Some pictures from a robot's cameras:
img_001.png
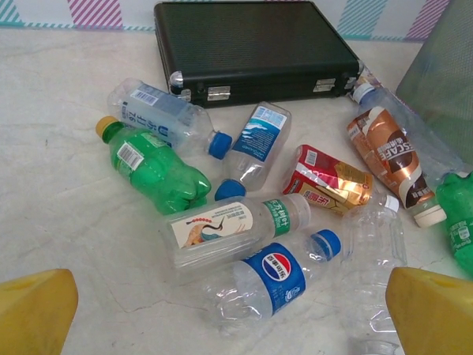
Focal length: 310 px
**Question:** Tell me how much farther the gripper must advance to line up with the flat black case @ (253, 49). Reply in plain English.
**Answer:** About 42cm, forward only.

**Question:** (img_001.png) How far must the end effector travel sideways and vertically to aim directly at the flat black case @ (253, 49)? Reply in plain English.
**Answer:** The move is 4cm to the right and 3cm up.

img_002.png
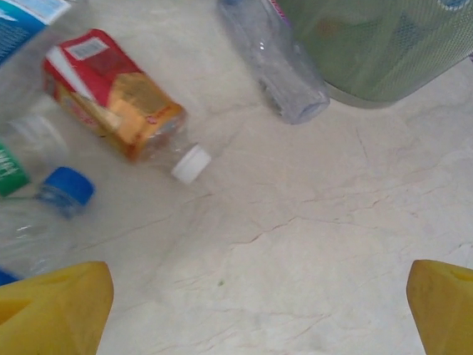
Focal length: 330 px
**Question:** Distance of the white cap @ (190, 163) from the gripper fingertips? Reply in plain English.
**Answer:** That's about 16cm.

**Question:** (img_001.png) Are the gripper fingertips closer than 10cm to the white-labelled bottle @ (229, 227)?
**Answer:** no

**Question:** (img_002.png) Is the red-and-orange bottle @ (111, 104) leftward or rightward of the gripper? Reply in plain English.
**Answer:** Left.

